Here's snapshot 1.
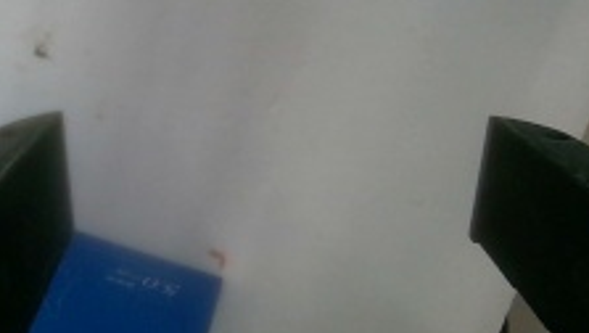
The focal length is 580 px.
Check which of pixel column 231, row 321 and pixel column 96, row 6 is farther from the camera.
pixel column 231, row 321
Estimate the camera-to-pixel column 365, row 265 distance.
12 inches
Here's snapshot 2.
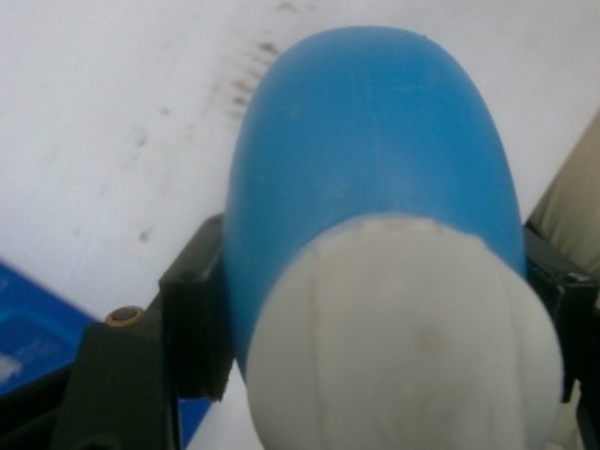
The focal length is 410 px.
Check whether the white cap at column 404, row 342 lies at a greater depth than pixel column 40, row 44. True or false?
false
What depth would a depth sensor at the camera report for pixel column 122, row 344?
3 inches
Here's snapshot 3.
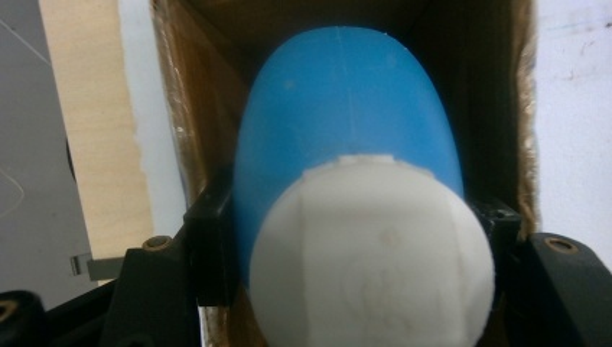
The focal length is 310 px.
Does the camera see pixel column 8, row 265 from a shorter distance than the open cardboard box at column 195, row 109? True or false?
false
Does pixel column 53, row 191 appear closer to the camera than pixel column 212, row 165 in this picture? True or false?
false
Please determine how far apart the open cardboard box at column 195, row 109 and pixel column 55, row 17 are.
11 inches
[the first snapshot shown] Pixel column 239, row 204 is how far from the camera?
11 inches
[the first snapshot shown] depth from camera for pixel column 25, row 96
11 inches
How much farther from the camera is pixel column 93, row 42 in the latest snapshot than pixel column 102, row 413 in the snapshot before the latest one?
9 inches
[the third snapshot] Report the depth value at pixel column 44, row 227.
41 inches
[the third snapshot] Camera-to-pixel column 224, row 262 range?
3 inches
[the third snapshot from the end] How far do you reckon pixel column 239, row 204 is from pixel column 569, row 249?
8 inches
